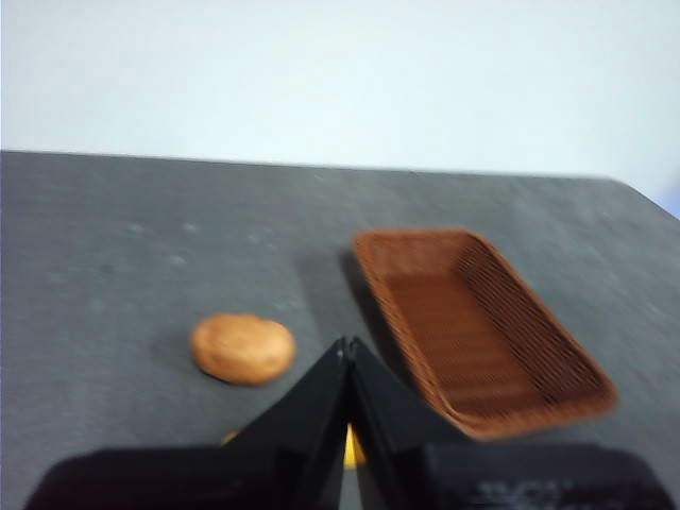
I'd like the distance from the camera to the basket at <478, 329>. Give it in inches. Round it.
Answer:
23in
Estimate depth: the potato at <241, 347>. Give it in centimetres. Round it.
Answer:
42cm
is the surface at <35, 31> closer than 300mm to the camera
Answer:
No
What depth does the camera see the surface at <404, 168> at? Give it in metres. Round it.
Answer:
0.92m
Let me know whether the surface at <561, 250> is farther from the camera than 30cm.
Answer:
Yes
